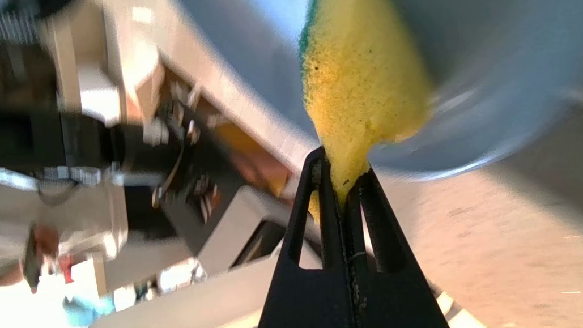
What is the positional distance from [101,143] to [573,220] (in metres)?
0.464

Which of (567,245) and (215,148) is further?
(215,148)

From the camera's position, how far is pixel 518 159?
0.671 feet

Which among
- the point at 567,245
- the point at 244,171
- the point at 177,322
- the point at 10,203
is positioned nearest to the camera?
the point at 567,245

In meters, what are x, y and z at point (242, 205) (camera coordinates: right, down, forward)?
(-0.061, 0.051, 0.454)

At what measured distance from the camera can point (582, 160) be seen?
0.594ft

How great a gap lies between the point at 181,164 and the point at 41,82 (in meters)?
0.774

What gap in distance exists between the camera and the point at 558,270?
7.83 inches

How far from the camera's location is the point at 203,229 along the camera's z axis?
0.502m

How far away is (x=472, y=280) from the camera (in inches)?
9.47

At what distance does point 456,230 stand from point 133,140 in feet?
1.318

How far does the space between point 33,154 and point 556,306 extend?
47.1cm

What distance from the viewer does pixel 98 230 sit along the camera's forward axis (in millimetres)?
1017

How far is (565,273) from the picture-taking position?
0.197 metres

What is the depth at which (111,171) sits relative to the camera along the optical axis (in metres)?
0.467

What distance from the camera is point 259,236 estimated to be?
0.433 m

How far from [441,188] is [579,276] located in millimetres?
88

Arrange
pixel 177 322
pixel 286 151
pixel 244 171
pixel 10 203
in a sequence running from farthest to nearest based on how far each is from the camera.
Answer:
pixel 10 203, pixel 244 171, pixel 286 151, pixel 177 322

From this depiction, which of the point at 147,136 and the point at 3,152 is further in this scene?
the point at 147,136

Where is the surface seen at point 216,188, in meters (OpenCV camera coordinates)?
(-0.100, 0.033, 0.492)

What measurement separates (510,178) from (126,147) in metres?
0.428

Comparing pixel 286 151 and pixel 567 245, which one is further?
pixel 286 151

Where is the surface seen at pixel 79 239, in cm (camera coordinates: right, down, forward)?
(-57.8, 20.5, 100.0)
